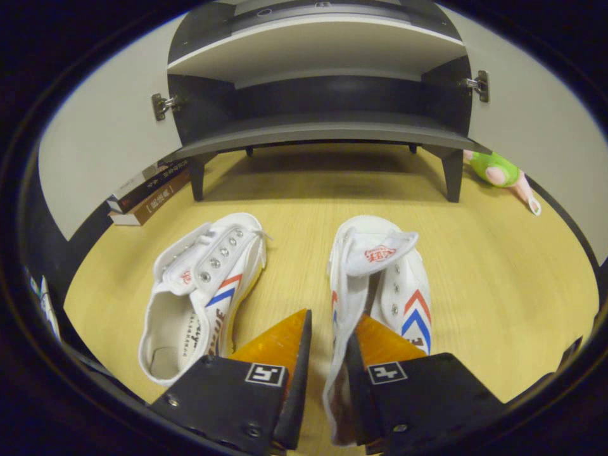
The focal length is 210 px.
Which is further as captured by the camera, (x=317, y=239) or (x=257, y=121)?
(x=257, y=121)

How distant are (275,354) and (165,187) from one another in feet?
1.579

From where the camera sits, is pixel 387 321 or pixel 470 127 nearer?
pixel 387 321

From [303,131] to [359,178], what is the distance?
0.548 feet

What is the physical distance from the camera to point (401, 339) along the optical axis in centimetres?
9.0

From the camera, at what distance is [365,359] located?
0.254ft

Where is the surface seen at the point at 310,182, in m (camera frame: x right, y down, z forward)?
(0.011, -0.095, 0.363)

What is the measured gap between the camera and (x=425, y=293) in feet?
0.417

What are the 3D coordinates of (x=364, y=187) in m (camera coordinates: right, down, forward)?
(0.102, -0.078, 0.328)

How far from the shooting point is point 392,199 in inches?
11.55

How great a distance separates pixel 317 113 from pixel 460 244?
0.386m

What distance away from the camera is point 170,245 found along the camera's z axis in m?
0.278

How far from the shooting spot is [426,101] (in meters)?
0.317

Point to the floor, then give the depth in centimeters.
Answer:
(484,266), 16.8 centimeters

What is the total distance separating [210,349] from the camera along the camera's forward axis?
101 millimetres

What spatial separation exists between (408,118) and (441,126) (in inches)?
2.74

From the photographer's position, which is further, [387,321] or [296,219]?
[296,219]

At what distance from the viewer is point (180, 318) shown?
0.444 ft
